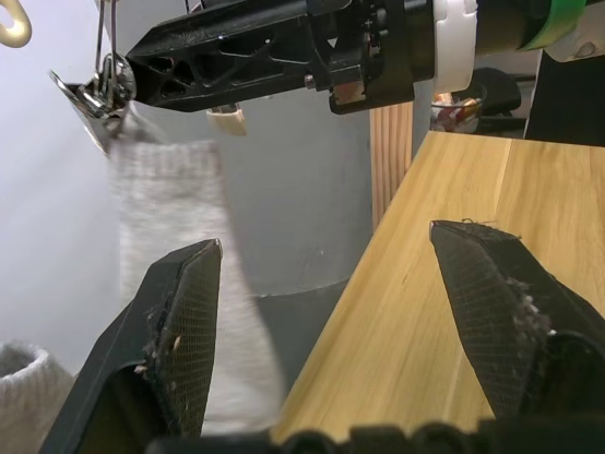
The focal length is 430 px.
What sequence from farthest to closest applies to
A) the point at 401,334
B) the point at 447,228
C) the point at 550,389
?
the point at 401,334 > the point at 447,228 > the point at 550,389

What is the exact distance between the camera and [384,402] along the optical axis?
26.5 cm

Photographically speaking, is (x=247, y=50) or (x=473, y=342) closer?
(x=473, y=342)

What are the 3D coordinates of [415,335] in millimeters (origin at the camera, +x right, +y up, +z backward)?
(78, -75, -300)

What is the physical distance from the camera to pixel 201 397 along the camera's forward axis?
0.083 meters

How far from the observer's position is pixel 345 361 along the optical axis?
289mm

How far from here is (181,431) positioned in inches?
2.78

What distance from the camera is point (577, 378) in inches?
2.54

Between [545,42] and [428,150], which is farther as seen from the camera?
[428,150]

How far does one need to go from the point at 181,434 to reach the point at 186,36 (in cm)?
11.1

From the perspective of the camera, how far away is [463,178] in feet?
1.485

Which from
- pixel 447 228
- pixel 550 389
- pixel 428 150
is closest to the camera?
pixel 550 389

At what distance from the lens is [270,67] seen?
0.132 meters

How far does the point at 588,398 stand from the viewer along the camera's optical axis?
64mm

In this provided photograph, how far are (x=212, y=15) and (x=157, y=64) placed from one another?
2.3 cm

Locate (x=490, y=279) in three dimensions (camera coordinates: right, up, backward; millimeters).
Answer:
(34, -9, -78)

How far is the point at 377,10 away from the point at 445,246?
7.3 cm

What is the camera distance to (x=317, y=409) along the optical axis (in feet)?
0.873

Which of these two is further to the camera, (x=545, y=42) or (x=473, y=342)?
(x=545, y=42)

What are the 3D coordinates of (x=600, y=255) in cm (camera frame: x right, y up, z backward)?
(23.8, -2.3, -34.5)

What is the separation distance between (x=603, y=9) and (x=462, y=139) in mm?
403

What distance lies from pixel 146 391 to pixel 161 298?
15 mm

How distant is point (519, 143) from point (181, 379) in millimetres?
516
